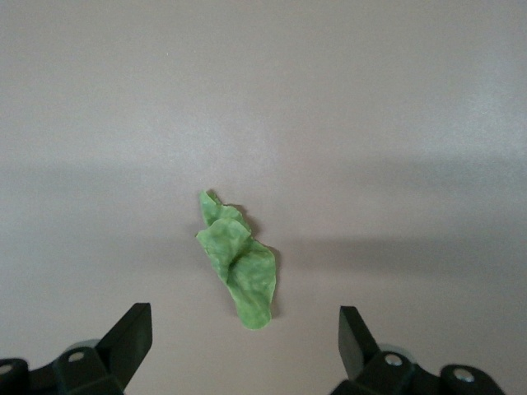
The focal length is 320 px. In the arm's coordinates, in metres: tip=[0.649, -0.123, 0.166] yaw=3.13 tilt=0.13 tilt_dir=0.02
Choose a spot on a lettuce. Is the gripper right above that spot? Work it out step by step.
Lettuce: pixel (236, 262)
Where the gripper would land: (278, 245)
Gap right in the picture ≈ -0.039 m
Gap up in the picture ≈ -0.012 m
Picture right, in the arm's axes = (cos(yaw), sin(yaw)) = (cos(3.13), sin(3.13)) = (-1.000, 0.012)
Picture up, in the arm's axes = (-sin(yaw), cos(yaw)) = (-0.012, -1.000)
Move = gap right · picture right + gap up · picture up = -0.039 · (-1.000, 0.012) + (-0.012) · (-0.012, -1.000) = (0.039, 0.012) m
Target = tip + move = (0.649, -0.123) + (0.039, 0.012) = (0.688, -0.111) m
Length of the move = √(0.039² + 0.012²) = 0.041 m
Lined up (within 0.02 m)? 0.041 ≥ 0.02, so no
